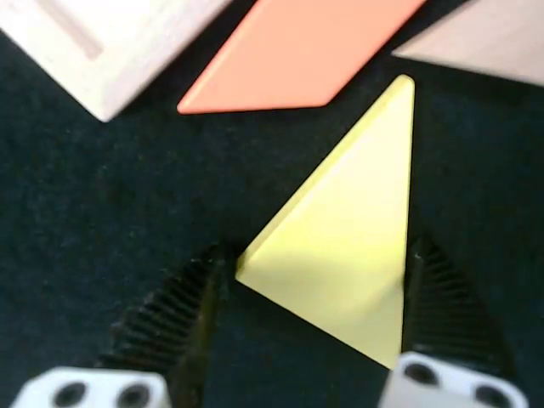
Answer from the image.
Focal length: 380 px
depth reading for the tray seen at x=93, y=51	3.5 inches
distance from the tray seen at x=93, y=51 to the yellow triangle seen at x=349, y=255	3.3 inches
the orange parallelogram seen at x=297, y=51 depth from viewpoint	3.4 inches
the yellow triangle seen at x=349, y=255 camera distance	4.4 inches
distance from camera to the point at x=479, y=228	4.5 inches
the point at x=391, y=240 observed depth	4.4 inches
